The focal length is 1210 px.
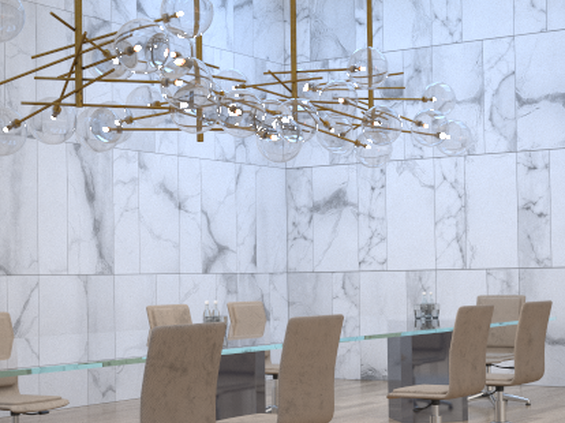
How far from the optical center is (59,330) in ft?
37.4

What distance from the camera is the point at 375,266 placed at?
13.8 metres

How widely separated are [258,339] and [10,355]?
161 cm

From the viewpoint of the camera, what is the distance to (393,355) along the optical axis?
993 centimetres

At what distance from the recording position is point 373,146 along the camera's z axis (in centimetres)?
864

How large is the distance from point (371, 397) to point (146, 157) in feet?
11.0

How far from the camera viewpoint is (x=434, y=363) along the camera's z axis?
9681mm

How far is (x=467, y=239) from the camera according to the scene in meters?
13.2

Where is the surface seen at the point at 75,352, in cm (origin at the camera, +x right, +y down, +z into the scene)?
(-101, 70, 602)

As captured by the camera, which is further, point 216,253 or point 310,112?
point 216,253

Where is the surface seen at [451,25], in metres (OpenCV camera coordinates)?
(1.87, -2.06, 13.38)

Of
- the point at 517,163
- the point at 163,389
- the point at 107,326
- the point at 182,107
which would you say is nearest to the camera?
the point at 163,389

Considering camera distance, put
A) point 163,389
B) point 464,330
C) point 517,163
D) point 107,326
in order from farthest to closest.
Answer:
point 517,163 → point 107,326 → point 464,330 → point 163,389

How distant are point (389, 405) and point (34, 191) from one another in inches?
150

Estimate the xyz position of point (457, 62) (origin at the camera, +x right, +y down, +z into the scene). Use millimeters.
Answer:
(1937, -1647, 13306)

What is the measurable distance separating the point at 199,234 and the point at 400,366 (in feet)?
13.3

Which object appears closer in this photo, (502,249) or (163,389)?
(163,389)

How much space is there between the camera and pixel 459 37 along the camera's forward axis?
43.7 feet

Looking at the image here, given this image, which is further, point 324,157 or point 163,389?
point 324,157

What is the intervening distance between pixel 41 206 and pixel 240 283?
3108 millimetres

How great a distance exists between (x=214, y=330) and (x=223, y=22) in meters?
8.72

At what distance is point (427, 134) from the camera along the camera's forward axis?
28.9 ft

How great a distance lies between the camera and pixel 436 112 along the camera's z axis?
884 centimetres
